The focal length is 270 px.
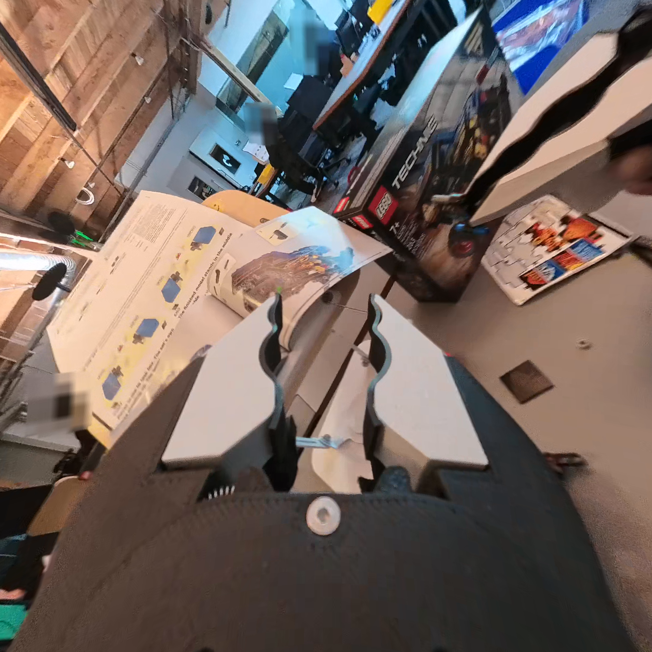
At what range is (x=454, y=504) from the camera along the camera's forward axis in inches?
2.13

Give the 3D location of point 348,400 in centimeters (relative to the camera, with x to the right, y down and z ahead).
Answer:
(3.5, 11.9, 43.4)

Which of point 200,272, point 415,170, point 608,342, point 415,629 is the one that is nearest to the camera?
point 415,629

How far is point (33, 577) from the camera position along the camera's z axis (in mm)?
1686

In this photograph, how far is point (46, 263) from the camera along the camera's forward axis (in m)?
3.998

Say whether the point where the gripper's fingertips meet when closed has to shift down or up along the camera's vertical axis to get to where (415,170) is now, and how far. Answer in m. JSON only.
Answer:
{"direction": "up", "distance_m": 0.154}

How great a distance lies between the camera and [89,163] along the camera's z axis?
484.2 cm

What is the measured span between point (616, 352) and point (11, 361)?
762.2 centimetres

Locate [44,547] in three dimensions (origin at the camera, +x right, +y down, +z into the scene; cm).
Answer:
(-173.6, 136.7, 169.0)

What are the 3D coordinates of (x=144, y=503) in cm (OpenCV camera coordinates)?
(-3.6, 3.5, 5.4)

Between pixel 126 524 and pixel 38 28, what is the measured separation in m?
5.310

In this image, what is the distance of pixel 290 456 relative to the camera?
0.415 m

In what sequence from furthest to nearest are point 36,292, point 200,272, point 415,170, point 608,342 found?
point 36,292, point 200,272, point 415,170, point 608,342

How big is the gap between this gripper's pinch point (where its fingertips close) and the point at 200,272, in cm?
24.0

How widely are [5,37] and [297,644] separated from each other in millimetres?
4205

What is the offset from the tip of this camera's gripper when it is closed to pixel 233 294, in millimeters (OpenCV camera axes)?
(-94, -16, 126)

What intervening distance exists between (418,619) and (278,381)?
234 mm

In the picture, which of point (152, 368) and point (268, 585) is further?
point (152, 368)

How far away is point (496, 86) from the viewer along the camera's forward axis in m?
0.321

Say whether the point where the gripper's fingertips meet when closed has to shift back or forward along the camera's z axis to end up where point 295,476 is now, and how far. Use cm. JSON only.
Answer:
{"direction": "forward", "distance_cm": 30.1}

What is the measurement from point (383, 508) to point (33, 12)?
5342 mm

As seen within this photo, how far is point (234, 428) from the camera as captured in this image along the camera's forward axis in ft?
0.225

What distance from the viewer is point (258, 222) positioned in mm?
335

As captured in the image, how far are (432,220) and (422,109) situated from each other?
0.366 ft

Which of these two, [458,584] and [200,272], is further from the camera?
[200,272]

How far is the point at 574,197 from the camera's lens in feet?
0.519

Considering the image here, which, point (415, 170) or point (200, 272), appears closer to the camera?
point (415, 170)
